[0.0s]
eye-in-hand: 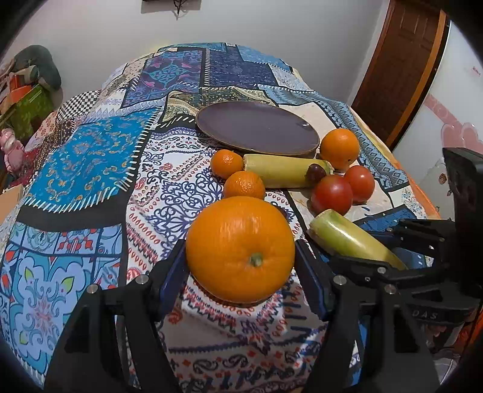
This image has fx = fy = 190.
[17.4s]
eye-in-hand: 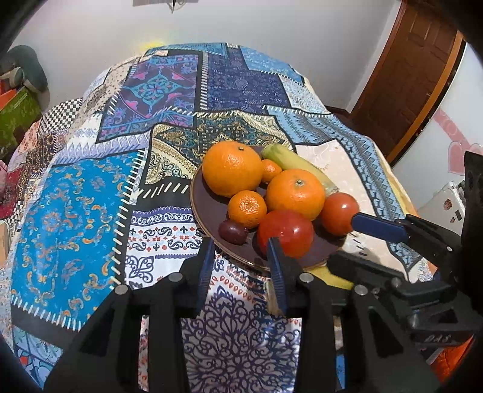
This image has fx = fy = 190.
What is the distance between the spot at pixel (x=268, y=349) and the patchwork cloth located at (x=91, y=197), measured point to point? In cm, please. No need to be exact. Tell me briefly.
It comes to 26 cm.

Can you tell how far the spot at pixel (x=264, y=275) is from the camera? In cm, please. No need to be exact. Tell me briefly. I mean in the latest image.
Around 16 cm.

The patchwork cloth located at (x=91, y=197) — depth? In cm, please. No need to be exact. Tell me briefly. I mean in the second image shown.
It's 18 cm away.

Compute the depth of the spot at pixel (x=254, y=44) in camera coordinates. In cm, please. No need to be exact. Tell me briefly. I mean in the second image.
I'd say 103 cm.

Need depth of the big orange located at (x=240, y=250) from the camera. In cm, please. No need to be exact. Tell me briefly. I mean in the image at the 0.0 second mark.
Somewhere near 9 cm.

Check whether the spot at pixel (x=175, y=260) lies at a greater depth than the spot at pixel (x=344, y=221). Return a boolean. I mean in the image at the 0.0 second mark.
false

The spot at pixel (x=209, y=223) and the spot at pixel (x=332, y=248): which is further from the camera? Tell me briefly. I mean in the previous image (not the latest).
That would be the spot at pixel (x=332, y=248).

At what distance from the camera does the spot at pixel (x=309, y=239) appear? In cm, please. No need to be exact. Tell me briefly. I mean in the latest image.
About 14 cm from the camera.

